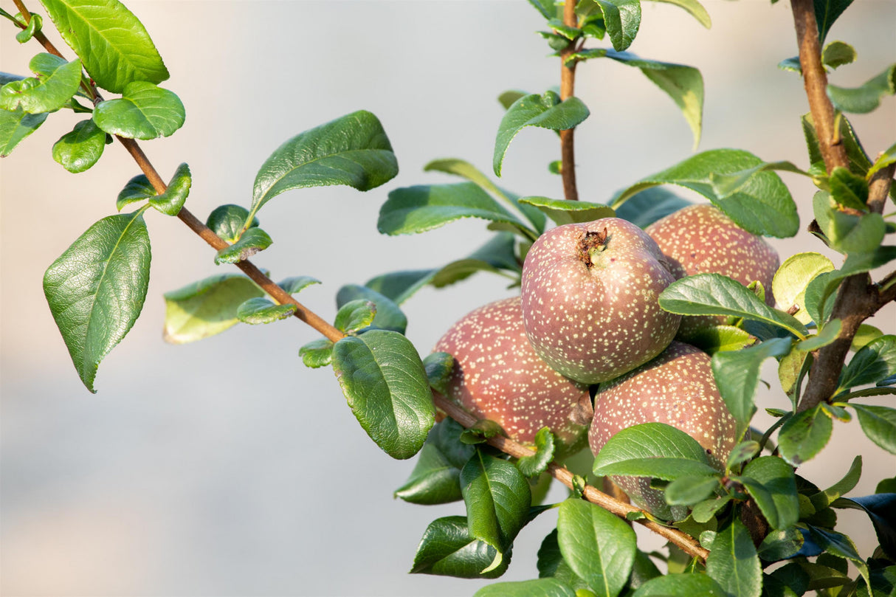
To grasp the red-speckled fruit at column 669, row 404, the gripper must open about 4 cm.
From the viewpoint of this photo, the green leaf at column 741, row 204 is 34 cm away.
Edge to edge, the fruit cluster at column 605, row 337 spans 10 cm.
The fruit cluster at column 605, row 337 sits 33 cm from the camera.
